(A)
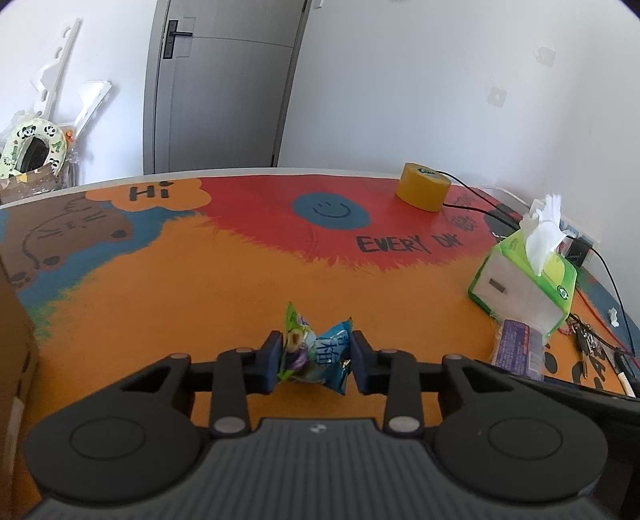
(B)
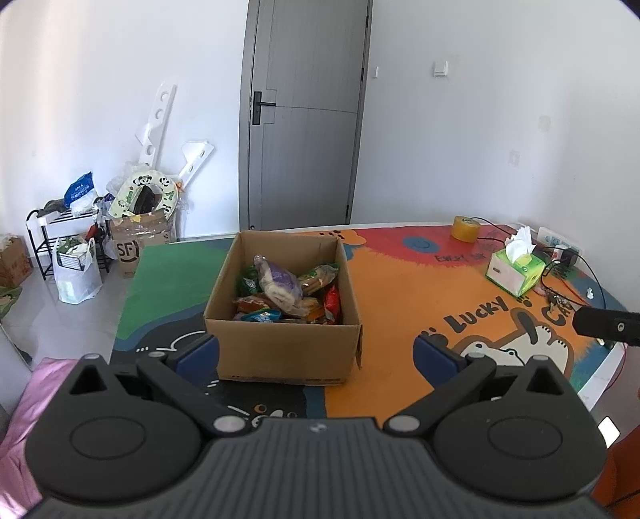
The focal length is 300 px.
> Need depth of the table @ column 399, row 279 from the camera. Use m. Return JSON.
{"estimate_m": 0.560}
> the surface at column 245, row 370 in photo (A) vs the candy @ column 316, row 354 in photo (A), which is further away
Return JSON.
{"estimate": "candy @ column 316, row 354 in photo (A)"}
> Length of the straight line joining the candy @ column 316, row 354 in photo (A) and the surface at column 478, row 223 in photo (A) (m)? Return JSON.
{"estimate_m": 0.423}
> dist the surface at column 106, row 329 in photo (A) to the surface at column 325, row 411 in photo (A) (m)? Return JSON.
{"estimate_m": 0.148}
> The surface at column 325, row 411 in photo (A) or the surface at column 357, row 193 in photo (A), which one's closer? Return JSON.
{"estimate": "surface at column 325, row 411 in photo (A)"}
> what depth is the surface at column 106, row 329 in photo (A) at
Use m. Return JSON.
{"estimate_m": 0.156}
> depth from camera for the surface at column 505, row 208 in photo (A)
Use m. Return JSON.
{"estimate_m": 0.576}
